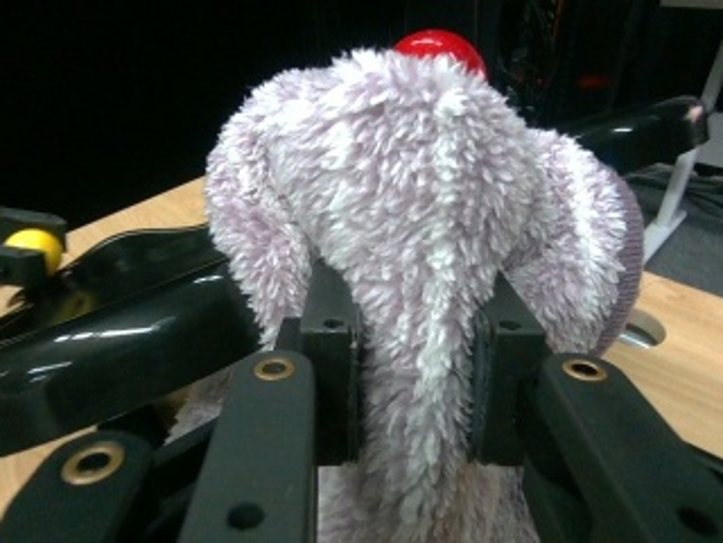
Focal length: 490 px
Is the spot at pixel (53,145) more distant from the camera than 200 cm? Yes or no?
no
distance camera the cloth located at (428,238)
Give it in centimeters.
It's roughly 8.4 cm from the lens.
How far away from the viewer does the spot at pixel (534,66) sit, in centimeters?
190.2 cm.
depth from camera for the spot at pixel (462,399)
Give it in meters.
Approximately 0.084 m.
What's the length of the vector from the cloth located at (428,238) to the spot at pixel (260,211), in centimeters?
Estimated: 4.0 cm.
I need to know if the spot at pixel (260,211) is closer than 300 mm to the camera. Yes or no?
yes
